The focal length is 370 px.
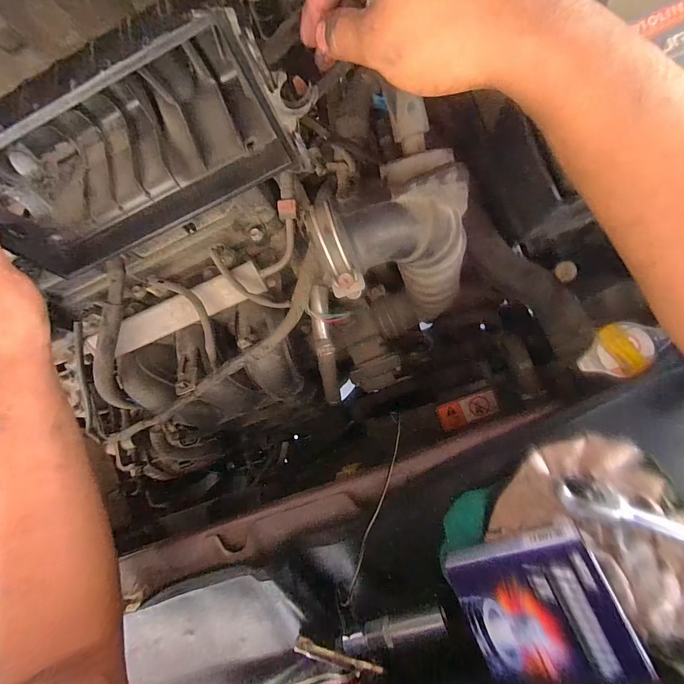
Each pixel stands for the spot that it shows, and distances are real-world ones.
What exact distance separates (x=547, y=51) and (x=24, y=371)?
385mm

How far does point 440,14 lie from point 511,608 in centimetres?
36.1

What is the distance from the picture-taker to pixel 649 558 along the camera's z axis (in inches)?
10.15

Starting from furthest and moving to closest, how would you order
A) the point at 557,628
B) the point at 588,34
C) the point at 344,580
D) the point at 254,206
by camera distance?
1. the point at 254,206
2. the point at 344,580
3. the point at 557,628
4. the point at 588,34

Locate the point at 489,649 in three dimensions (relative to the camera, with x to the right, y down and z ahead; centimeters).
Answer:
(10.6, 22.1, 26.5)

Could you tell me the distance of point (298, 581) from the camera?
30.7 cm

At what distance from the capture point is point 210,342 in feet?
1.201

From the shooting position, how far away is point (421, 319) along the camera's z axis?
448 millimetres

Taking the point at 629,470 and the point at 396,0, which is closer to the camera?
the point at 396,0

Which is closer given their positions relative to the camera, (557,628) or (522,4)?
(522,4)

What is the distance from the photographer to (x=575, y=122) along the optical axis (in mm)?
180

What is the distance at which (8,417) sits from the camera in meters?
0.274

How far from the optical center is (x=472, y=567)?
0.894 feet

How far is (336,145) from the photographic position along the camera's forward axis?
0.371 m

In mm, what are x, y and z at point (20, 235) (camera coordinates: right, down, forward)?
(-277, -92, 318)

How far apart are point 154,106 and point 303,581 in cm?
44.7

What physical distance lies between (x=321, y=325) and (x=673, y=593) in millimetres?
332

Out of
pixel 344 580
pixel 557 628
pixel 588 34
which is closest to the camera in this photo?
pixel 588 34

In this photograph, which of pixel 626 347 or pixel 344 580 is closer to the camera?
pixel 626 347

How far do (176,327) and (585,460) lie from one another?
0.393 metres

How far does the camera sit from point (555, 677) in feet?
0.821

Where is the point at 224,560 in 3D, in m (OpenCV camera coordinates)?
(-0.104, 0.194, 0.328)

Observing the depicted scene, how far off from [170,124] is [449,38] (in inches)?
10.87
